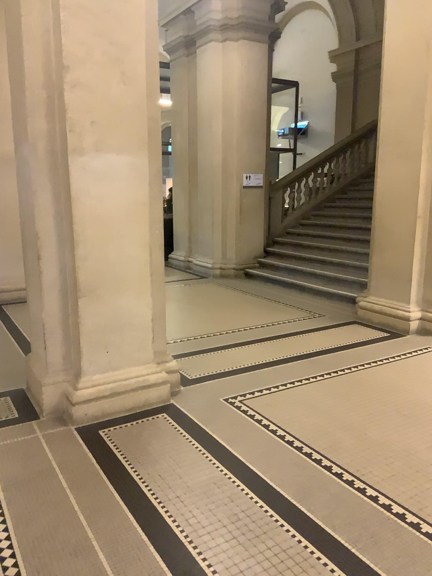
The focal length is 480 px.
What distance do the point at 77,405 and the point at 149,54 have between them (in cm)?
238

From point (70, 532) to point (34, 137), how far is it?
231 cm

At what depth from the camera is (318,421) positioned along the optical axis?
3209mm

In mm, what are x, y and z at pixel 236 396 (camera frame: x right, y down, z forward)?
(149, 805, 3596)

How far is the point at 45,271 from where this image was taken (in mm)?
3217

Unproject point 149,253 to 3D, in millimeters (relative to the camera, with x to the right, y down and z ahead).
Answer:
(-468, -243, 3416)

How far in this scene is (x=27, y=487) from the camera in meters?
2.50

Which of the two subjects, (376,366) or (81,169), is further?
(376,366)

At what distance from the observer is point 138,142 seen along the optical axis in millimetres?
3203

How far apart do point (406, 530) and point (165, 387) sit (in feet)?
6.13

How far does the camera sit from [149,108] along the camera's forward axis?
3224 millimetres

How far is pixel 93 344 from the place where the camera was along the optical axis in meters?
3.27

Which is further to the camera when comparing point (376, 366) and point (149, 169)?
point (376, 366)

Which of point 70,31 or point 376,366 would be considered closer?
point 70,31

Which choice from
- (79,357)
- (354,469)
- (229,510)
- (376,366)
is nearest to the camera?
(229,510)

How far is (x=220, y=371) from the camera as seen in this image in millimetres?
4084

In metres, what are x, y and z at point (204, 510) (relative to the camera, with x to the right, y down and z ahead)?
(-0.06, 1.06, 2.32)

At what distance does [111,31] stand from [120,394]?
7.71ft

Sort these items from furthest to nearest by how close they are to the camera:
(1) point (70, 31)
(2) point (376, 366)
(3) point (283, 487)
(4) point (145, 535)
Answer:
(2) point (376, 366), (1) point (70, 31), (3) point (283, 487), (4) point (145, 535)

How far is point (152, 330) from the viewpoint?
140 inches

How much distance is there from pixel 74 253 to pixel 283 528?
199 centimetres

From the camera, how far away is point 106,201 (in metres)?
3.15

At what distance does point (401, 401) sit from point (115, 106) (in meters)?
2.83
